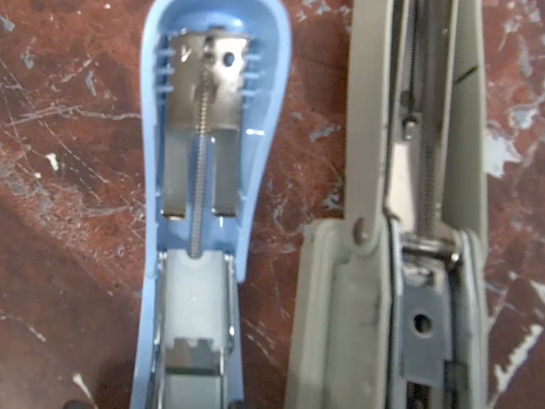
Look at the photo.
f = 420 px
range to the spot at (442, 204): 0.105 m.
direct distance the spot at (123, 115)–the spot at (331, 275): 0.068 m.
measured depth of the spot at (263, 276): 0.117 m.
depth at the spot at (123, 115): 0.114 m.
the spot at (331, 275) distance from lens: 0.112 m.
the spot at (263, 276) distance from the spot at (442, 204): 0.044 m.
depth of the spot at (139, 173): 0.112 m.
